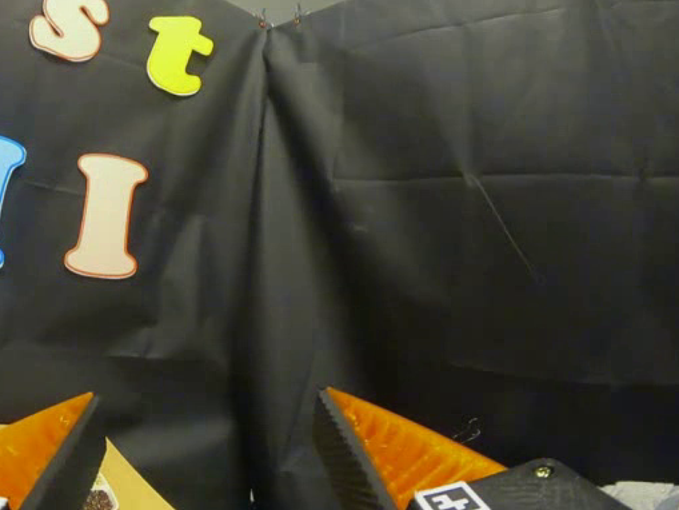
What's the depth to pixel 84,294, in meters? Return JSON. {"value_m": 0.767}
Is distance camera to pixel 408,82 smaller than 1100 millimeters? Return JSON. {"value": true}
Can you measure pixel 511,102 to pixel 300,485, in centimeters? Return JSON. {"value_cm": 94.9}
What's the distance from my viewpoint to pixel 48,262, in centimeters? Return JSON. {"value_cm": 70.4}
